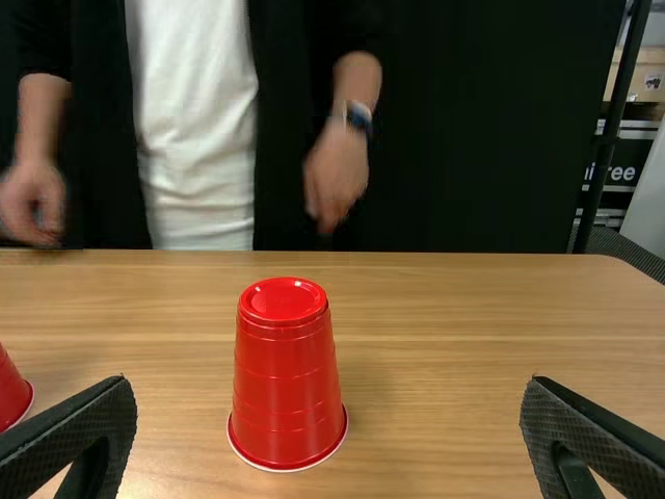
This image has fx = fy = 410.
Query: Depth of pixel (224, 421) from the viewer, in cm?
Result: Somewhere near 32.5cm.
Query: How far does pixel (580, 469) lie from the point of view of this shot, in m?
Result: Somewhere near 0.080m.
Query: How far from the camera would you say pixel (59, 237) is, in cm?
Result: Maybe 64.9cm.
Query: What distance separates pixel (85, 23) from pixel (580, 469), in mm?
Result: I get 708mm.
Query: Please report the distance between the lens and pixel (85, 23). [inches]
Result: Maybe 21.8in.
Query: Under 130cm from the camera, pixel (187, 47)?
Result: yes
